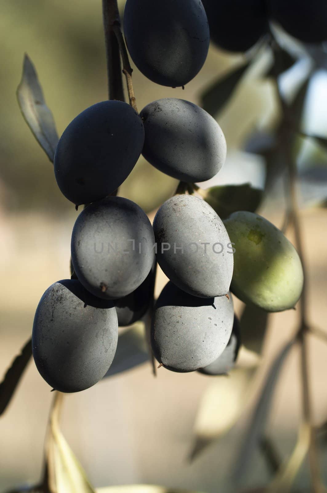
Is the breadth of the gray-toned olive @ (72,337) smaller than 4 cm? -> Yes
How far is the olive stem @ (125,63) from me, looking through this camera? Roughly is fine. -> 12 cm
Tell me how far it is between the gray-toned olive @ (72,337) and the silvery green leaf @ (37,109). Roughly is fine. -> 6 cm
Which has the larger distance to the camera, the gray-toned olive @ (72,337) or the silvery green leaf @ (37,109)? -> The silvery green leaf
